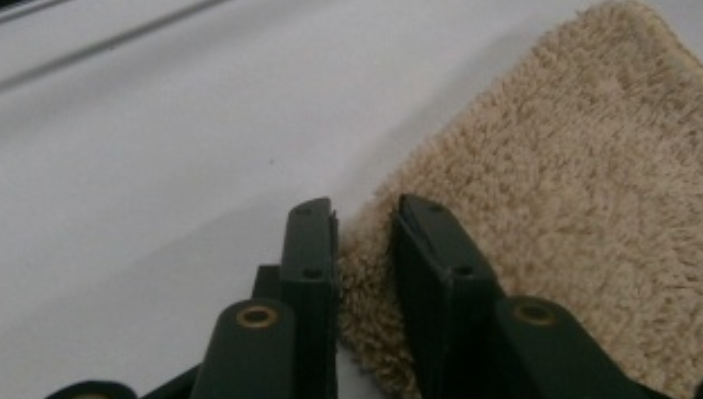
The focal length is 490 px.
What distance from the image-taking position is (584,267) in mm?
99

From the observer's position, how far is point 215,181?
0.117m

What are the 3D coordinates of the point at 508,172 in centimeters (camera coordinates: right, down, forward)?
(3.2, -0.6, 10.5)

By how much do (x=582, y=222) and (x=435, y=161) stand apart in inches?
1.29

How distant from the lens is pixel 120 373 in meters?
0.093

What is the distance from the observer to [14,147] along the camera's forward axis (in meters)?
0.108

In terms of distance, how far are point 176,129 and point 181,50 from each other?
2.6 centimetres

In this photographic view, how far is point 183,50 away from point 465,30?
0.290 feet

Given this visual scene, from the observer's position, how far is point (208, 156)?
11.9 cm

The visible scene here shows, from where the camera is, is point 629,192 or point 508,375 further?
point 629,192

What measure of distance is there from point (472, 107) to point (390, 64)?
4.5 cm

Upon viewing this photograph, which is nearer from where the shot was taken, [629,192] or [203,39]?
[629,192]

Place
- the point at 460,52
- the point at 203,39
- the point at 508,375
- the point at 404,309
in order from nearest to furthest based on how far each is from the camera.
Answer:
the point at 508,375
the point at 404,309
the point at 203,39
the point at 460,52

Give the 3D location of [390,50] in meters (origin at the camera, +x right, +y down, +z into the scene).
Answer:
(0.011, -0.045, 0.150)

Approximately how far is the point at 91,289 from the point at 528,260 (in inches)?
3.52

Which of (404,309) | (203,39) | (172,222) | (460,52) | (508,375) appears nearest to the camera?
(508,375)

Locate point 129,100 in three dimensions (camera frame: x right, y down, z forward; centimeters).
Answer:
(-5.7, -2.5, 12.1)

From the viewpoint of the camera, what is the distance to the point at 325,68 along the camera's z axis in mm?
140

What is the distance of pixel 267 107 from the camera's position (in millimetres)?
130

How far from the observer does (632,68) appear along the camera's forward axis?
0.131 metres

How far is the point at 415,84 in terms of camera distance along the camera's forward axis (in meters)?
0.146

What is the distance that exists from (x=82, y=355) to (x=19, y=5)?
96 mm

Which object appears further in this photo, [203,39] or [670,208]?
[203,39]
